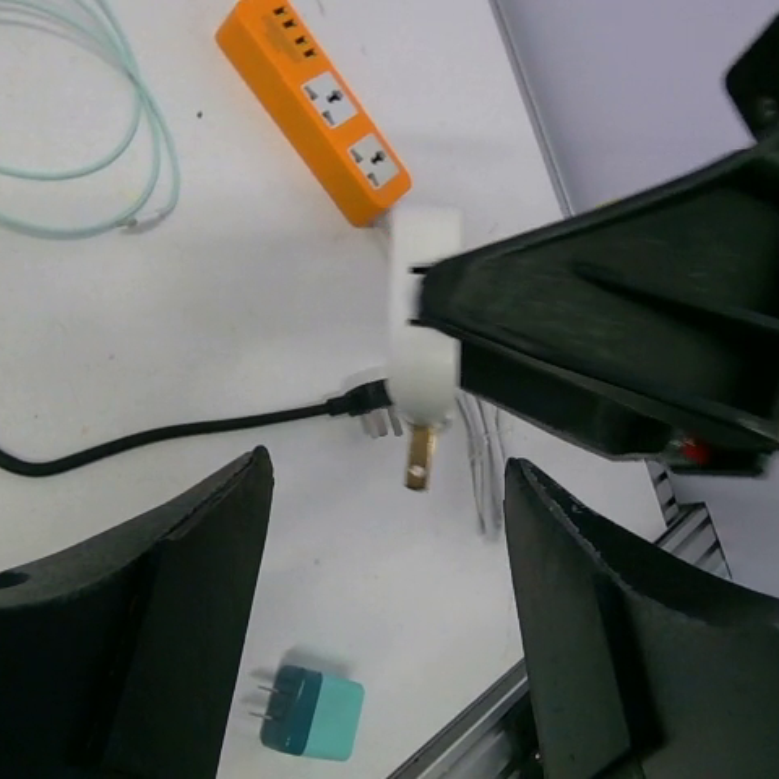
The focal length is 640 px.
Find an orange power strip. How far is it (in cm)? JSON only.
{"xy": [275, 52], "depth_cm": 40.8}
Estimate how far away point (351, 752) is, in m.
0.343
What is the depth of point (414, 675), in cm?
41.1
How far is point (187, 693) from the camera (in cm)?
9.6
